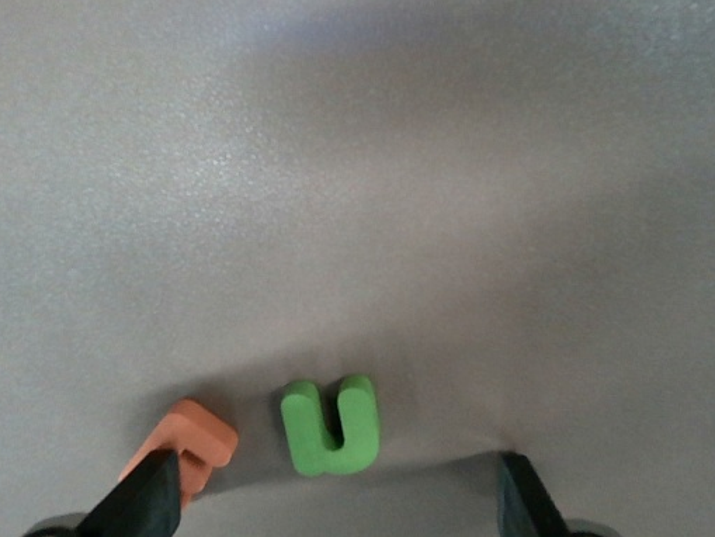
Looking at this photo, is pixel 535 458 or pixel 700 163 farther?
pixel 535 458

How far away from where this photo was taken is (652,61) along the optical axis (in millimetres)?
115

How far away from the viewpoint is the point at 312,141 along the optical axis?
126 millimetres

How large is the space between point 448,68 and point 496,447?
0.096 m

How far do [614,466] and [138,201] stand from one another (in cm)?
13.9

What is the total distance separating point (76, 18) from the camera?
12.4cm

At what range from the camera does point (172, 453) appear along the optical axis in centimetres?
14.6

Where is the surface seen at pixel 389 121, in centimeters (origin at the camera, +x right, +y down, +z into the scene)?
(0.7, -3.3, 12.3)

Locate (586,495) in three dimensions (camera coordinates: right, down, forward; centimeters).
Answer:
(6.2, 6.1, 14.3)

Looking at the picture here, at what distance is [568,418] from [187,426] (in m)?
0.098

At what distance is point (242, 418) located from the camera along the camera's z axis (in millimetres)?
147

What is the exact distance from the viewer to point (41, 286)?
14.2 cm

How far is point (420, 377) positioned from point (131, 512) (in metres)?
0.074

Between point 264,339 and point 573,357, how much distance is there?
78 millimetres

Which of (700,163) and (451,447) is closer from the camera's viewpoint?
(700,163)

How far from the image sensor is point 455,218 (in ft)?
0.418

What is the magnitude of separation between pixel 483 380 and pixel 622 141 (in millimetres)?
65

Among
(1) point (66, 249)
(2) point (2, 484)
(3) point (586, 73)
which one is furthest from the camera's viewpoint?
(2) point (2, 484)

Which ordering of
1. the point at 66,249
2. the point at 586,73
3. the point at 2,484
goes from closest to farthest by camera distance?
the point at 586,73
the point at 66,249
the point at 2,484

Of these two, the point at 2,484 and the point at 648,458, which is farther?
the point at 2,484

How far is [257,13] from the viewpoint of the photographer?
4.72 inches

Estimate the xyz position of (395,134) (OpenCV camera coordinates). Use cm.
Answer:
(0.9, -3.0, 12.4)

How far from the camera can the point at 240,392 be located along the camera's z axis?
0.145 meters
